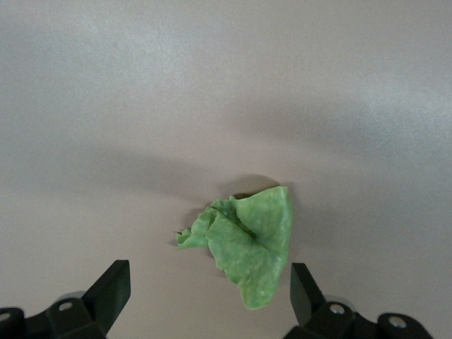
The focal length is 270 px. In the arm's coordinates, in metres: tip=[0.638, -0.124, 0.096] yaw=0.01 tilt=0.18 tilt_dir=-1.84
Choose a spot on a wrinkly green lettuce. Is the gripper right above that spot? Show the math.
Wrinkly green lettuce: at (245, 232)
Spot straight below the gripper: (221, 216)
Offset right in the image: about 0.021 m
Offset up in the image: about -0.014 m
Image right, in the arm's axes = (cos(yaw), sin(yaw)) = (cos(0.01), sin(0.01)) = (1.000, 0.010)
Image up, in the arm's axes = (-sin(yaw), cos(yaw)) = (-0.010, 1.000)
Move = offset right * image right + offset up * image up = 0.021 * (1.000, 0.010) + (-0.014) * (-0.010, 1.000) = (0.021, -0.014) m
Goal = tip + move = (0.638, -0.124) + (0.021, -0.014) = (0.659, -0.138) m
Distance to move = sqrt(0.021^2 + (-0.014)^2) = 0.025 m
Lined up (within 0.02 m)? 0.025 >= 0.02, so no
